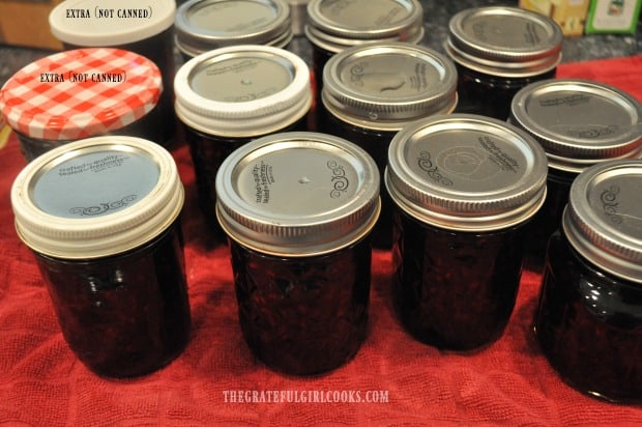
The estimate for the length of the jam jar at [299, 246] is 10.8 cm.
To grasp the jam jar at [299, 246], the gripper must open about 6.2 cm.
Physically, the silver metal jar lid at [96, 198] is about 7.4 cm in length.
